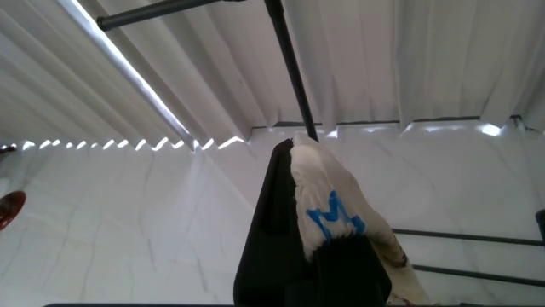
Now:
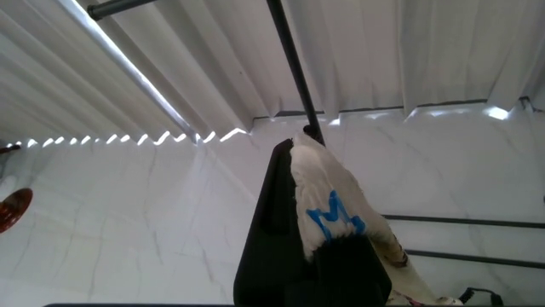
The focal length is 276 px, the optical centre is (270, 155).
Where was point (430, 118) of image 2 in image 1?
[425, 134]
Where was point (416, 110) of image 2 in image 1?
[412, 125]
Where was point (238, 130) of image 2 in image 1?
[236, 139]
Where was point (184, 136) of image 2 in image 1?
[182, 142]
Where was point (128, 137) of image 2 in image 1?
[126, 142]
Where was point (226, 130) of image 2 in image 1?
[224, 138]
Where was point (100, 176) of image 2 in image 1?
[96, 180]
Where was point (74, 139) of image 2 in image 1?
[70, 143]
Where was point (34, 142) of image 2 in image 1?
[30, 145]
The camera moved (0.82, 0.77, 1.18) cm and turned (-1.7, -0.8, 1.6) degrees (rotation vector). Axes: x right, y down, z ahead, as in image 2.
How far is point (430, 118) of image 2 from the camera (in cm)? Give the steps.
In image 1: (425, 134)
Lens distortion: small
Corrected for the turn = (425, 134) rotated by (1.7, 0.8, -1.6) degrees = (430, 121)
Shift in y = 121 − 118 = 3 px, too small to triangulate
Estimated depth ≈ 138.5 cm
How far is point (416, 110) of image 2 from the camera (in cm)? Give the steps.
In image 1: (412, 125)
Lens distortion: small
Corrected for the turn = (412, 125) rotated by (1.7, 0.8, -1.6) degrees = (416, 112)
Shift in y = 112 − 110 = 2 px, too small to triangulate
Estimated depth ≈ 142.9 cm
